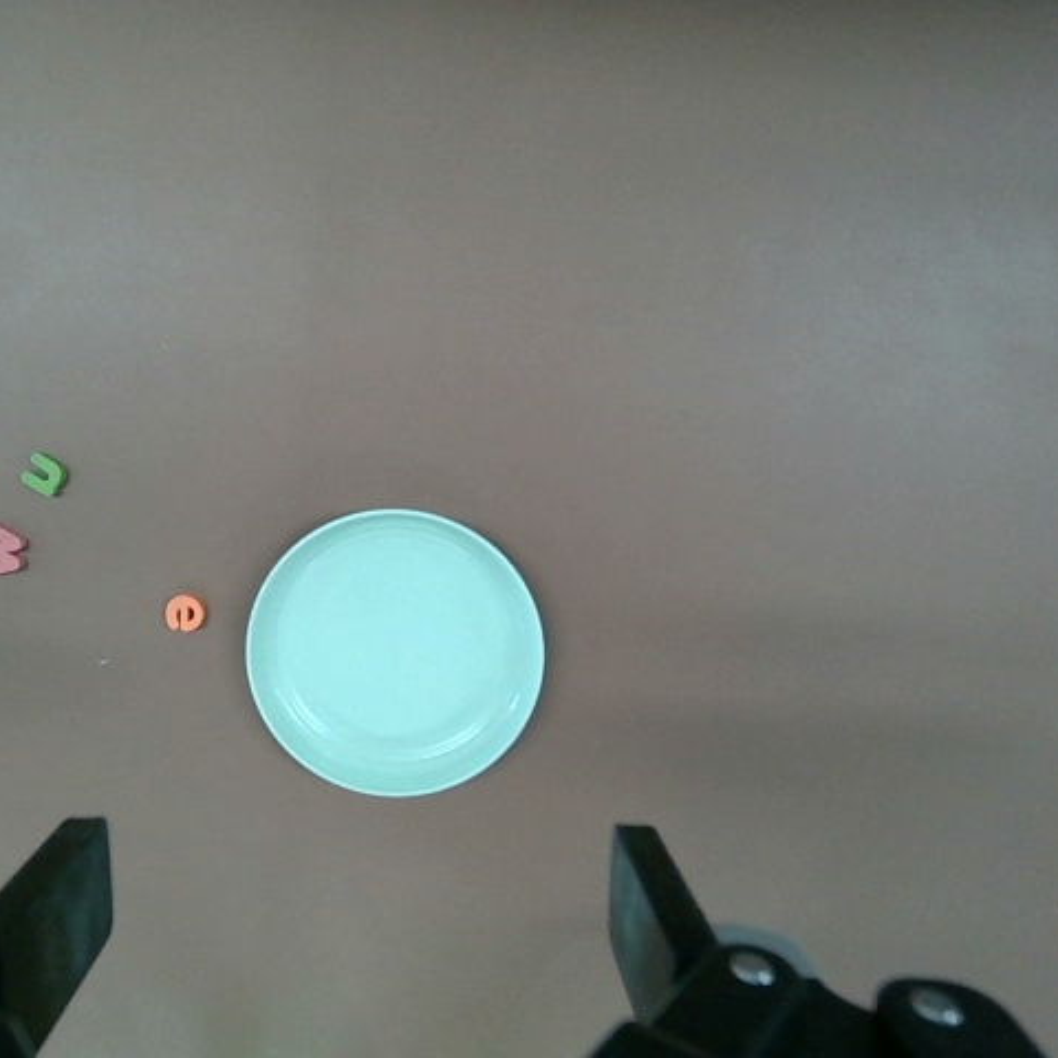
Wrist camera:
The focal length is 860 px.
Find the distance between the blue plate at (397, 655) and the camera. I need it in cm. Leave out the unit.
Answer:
58.9
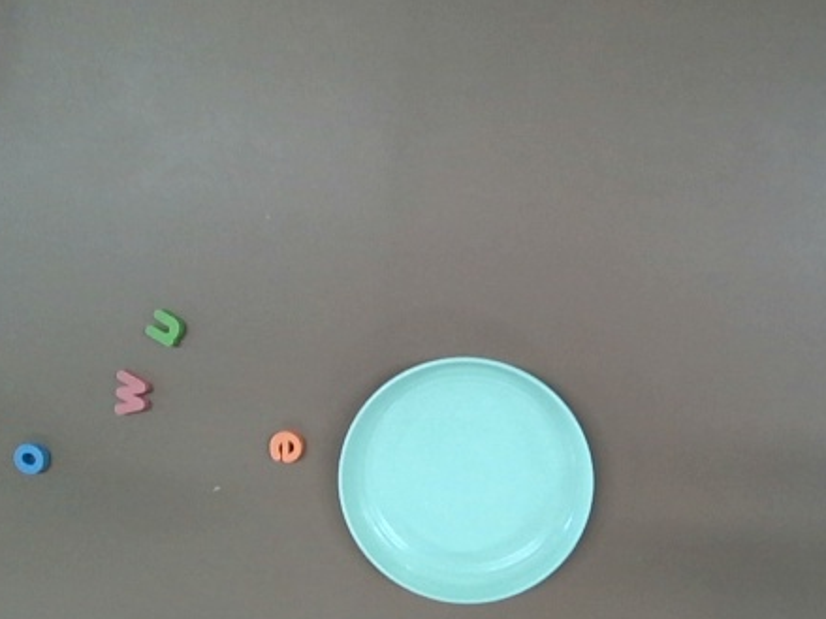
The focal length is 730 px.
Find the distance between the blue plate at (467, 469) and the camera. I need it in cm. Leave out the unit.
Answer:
58.5
